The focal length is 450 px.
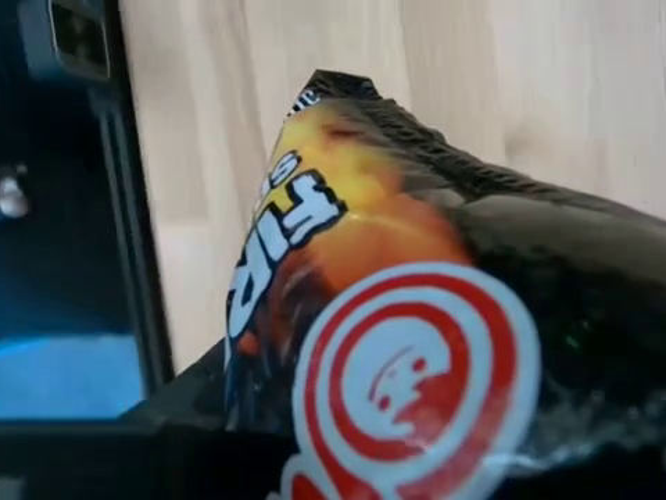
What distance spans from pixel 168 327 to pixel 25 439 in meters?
0.297

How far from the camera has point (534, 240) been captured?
0.057m

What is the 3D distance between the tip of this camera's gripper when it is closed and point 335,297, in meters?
0.051

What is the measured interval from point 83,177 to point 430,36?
43.8 cm

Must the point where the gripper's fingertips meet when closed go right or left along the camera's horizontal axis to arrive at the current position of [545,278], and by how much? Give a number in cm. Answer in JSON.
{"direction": "right", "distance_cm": 2.3}

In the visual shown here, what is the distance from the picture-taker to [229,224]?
0.294 metres

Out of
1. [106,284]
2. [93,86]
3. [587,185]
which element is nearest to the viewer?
[587,185]

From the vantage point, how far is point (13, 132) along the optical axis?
1.672ft

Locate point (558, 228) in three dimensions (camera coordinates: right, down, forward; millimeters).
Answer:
(28, -3, 58)

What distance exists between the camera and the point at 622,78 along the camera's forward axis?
0.238 meters

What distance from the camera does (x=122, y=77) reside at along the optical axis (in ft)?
0.983

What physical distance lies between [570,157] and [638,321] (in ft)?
0.741

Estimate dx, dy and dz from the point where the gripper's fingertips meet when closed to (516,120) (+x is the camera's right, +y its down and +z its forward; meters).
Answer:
(0.097, -0.088, 0.140)

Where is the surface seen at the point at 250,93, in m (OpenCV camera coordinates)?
(-0.053, -0.099, 0.282)

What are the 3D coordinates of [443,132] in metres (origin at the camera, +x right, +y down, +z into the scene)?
(0.061, -0.066, 0.259)

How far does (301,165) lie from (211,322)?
0.244m

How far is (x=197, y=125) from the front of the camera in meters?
0.293

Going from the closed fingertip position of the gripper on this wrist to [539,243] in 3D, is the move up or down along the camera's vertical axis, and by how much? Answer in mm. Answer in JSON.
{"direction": "up", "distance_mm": 19}

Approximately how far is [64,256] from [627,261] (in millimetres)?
570

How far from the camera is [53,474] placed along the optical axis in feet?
0.115

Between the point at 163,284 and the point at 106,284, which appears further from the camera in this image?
the point at 106,284

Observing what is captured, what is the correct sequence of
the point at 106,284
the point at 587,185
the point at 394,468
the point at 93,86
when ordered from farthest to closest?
the point at 106,284, the point at 93,86, the point at 587,185, the point at 394,468

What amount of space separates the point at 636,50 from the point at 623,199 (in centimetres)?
7.3

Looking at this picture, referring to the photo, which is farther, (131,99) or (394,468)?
(131,99)

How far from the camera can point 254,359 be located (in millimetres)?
66

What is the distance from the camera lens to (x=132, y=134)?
30.4cm

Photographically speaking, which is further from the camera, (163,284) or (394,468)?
(163,284)
